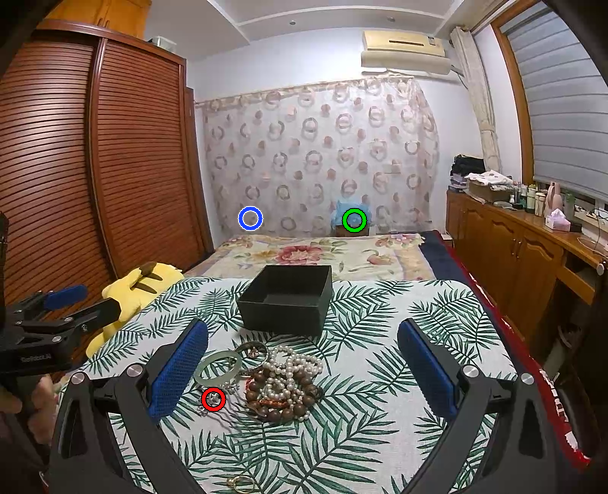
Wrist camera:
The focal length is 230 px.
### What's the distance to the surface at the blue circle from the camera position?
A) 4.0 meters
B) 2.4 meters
B)

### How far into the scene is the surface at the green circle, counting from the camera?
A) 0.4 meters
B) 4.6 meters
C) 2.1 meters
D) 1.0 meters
C)

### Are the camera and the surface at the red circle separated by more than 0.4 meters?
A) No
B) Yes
A)

